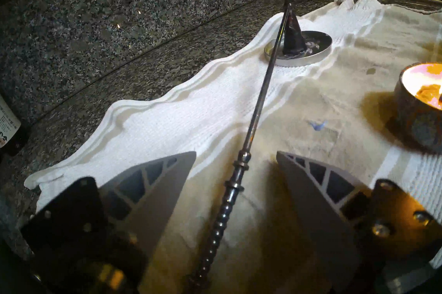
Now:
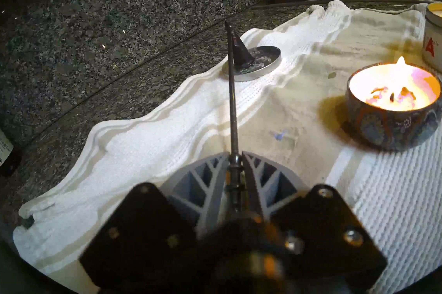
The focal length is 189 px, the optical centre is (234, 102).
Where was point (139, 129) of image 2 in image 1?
[158, 110]
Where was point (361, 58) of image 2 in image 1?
[398, 55]
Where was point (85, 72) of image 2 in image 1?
[100, 50]
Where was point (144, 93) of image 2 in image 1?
[163, 76]
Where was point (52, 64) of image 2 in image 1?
[66, 40]
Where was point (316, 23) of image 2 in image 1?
[346, 15]
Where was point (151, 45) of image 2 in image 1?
[169, 27]
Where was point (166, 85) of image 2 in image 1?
[186, 68]
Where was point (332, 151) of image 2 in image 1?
[379, 149]
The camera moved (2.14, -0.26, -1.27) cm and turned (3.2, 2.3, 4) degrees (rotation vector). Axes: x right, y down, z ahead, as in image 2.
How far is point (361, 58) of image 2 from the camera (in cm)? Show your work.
Same point in image 1: (398, 55)
Lens distortion: too large to triangulate
Estimated depth ≈ 19.4 cm
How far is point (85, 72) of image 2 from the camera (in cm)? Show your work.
Same point in image 1: (100, 50)
Lens distortion: too large to triangulate
Estimated depth ≈ 37.7 cm
